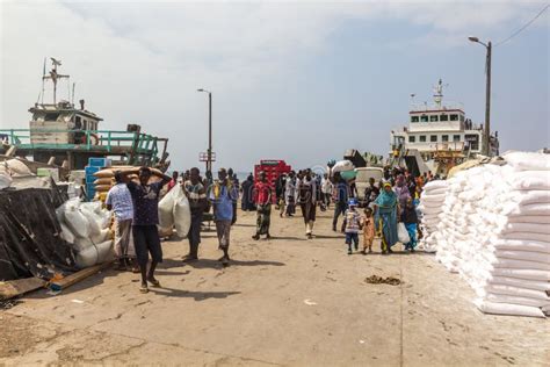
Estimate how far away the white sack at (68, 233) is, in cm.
718.8
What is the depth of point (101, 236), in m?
7.689
